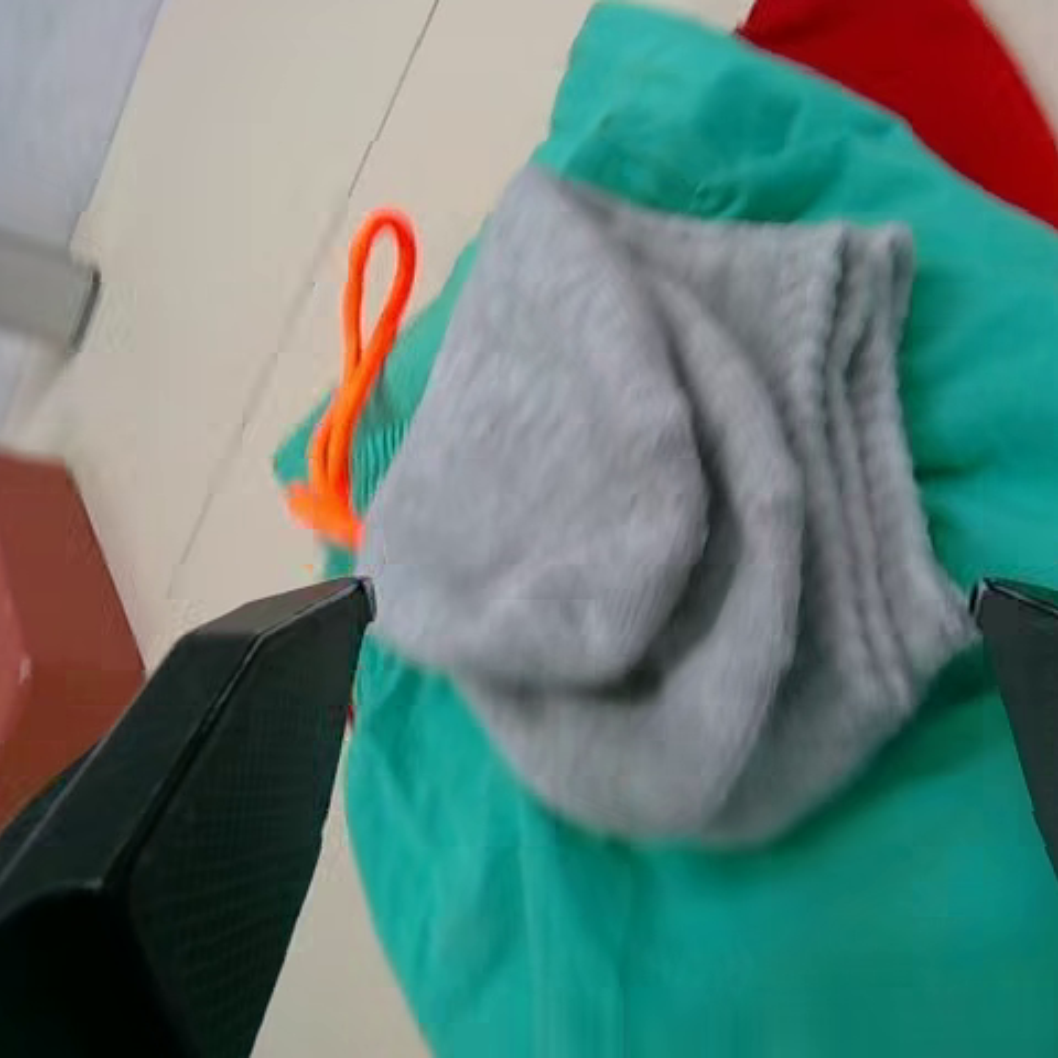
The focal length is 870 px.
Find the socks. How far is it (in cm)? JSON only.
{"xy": [653, 532], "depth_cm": 10.9}
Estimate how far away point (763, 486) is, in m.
0.11
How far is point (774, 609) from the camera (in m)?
0.11
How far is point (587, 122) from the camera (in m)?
0.19
